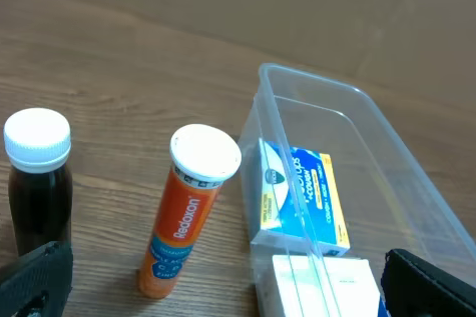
Question: is the robot's hand on the left or right of the dark bottle in this shot?
Answer: right

Question: Is the orange tube to the right or left of the gripper in the image?
Answer: left

Question: Horizontally, is the gripper to the left or right of the container located at (313, 114) in the frame?
Answer: left

Question: is the container located at (313, 114) farther from the camera than the dark bottle or closer? one word please
Answer: farther

Question: Measured from the camera, is the container located at (313, 114) farther or closer than the orange tube?
Answer: farther

